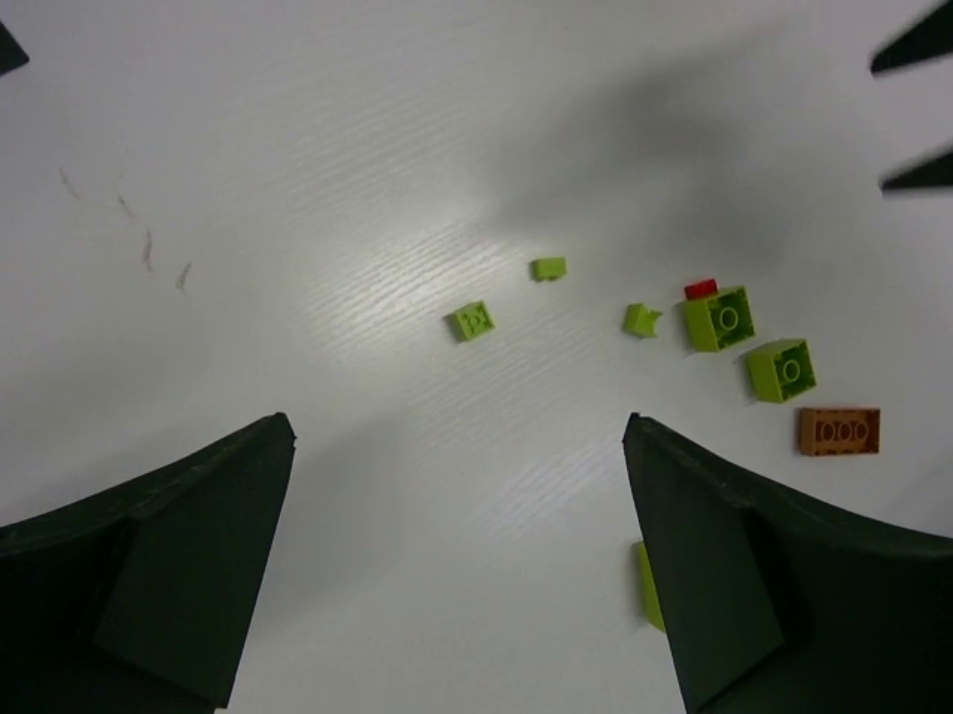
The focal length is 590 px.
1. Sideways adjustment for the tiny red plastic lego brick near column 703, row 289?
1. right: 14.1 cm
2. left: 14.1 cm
1.
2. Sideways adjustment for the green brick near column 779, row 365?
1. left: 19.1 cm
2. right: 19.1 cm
2.
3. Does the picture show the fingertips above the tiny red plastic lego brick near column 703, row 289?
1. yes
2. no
2.
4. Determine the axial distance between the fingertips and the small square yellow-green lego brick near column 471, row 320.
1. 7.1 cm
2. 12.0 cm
2.
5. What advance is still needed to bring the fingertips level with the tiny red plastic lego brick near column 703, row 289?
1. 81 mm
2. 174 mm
2.
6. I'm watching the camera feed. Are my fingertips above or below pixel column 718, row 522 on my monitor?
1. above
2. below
1.
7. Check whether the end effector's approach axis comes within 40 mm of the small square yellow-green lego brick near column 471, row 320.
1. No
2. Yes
1.
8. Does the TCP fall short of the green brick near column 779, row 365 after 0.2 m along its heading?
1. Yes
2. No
2.
